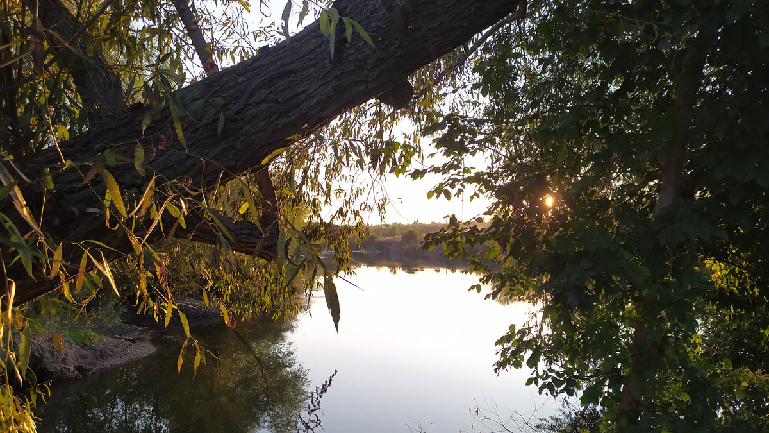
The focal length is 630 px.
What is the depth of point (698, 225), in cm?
115.5
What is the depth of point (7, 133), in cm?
102.1
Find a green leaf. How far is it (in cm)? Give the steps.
Location: (331, 299)
Edges: (326, 272), (338, 331)
Apparent size = √((338 − 326)² + (331 − 272)²) = 60 px
True size ≈ 9.0 cm
Depth = focal length × true size / apparent size = 630 × 9.0 / 60 = 94.5 cm
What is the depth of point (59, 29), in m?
1.144
